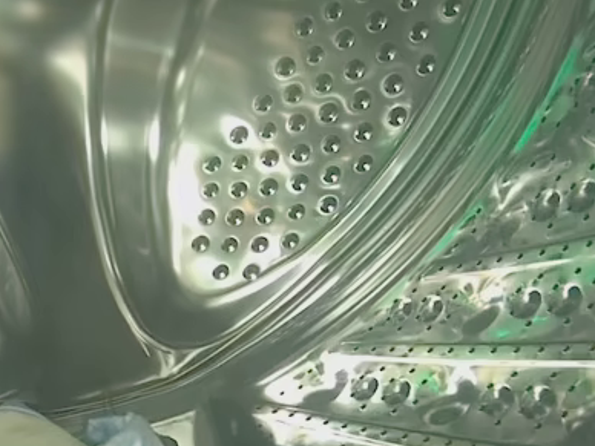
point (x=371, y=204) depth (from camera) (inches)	14.6
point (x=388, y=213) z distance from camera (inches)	14.5
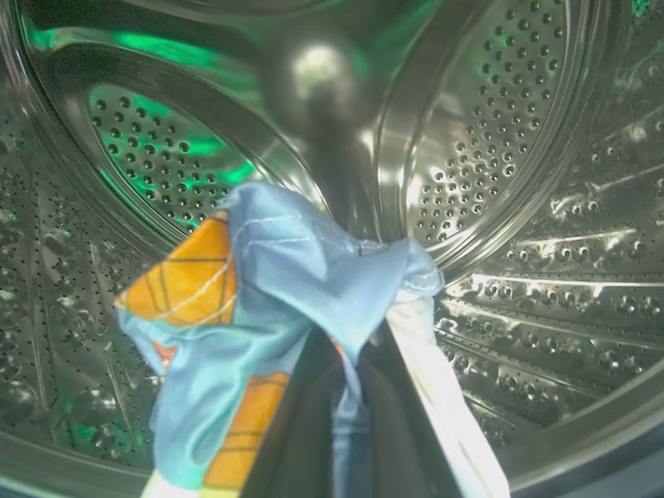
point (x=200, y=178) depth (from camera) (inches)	13.3
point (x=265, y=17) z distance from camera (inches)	10.5
